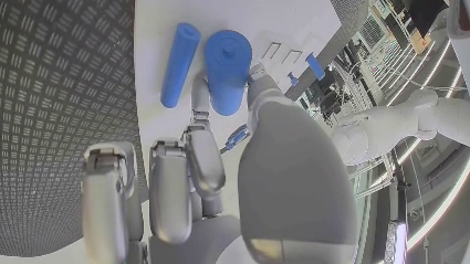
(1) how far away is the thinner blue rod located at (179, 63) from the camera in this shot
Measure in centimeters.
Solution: Approximately 8.0 cm.
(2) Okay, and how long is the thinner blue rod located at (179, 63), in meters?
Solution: Approximately 0.049 m.
